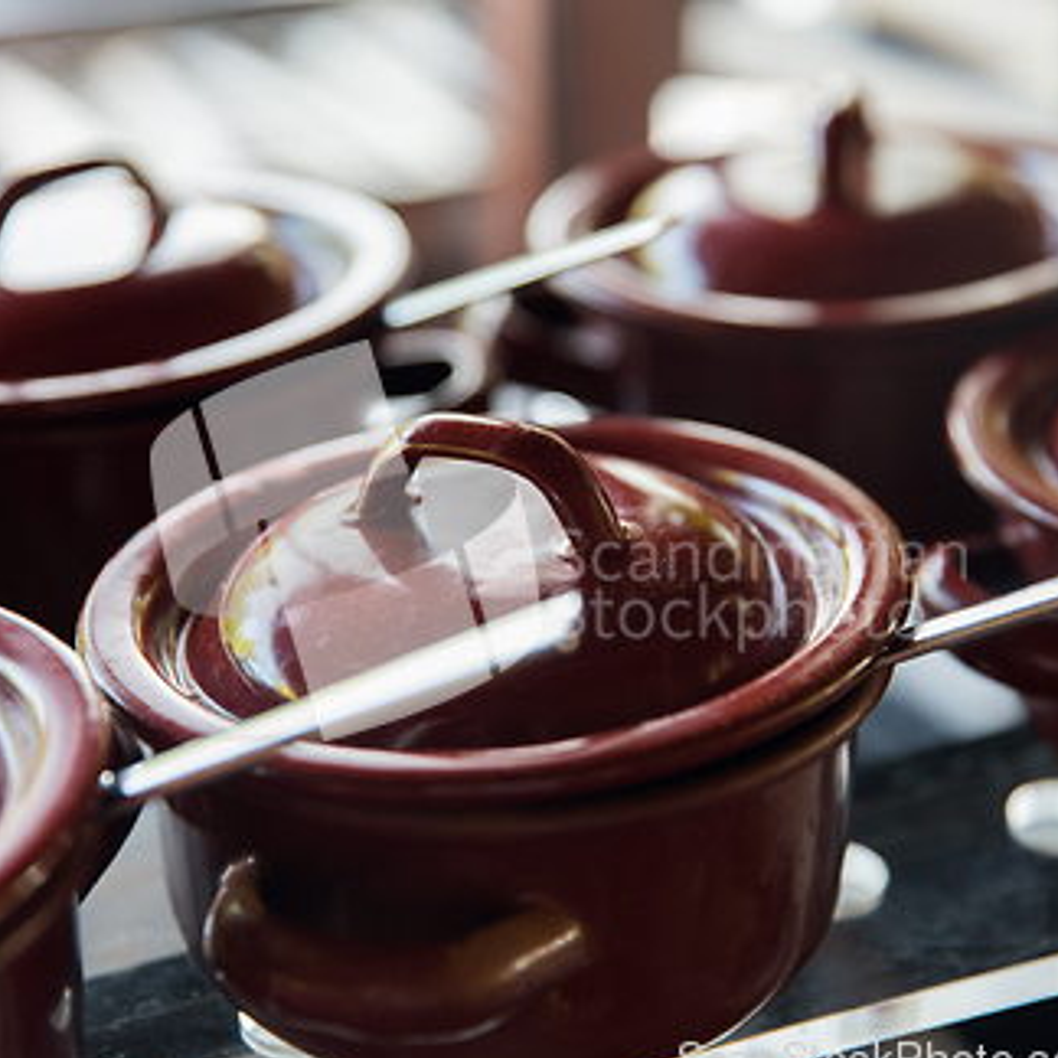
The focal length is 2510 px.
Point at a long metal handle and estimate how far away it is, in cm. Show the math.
Location: (351, 703)
Edge pixels: (102, 798), (579, 612)
Size in the image = sqrt((579 - 102)**2 + (798 - 612)**2) = 512 px
True size ~ 7.9 cm
Depth = focal length * true size / size in the image = 2510 * 7.9 / 512 = 38.7 cm
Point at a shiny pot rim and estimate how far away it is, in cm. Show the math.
Location: (524, 765)
Edge pixels: (93, 667), (902, 615)
Size in the image = sqrt((902 - 93)**2 + (667 - 615)**2) = 811 px
True size ~ 12.7 cm
Depth = focal length * true size / size in the image = 2510 * 12.7 / 811 = 39.3 cm
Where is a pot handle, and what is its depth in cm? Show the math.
Location: (383, 971)
Edge pixels: (207, 958), (569, 974)
Size in the image = sqrt((569 - 207)**2 + (974 - 958)**2) = 362 px
True size ~ 5.4 cm
Depth = focal length * true size / size in the image = 2510 * 5.4 / 362 = 37.4 cm
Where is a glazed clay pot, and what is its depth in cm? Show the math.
Location: (520, 824)
Edge pixels: (174, 876), (880, 693)
Size in the image = sqrt((880 - 174)**2 + (876 - 693)**2) = 729 px
True size ~ 11.3 cm
Depth = focal length * true size / size in the image = 2510 * 11.3 / 729 = 38.9 cm
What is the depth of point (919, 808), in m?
0.532
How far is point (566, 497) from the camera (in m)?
0.411
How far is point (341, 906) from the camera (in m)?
0.387
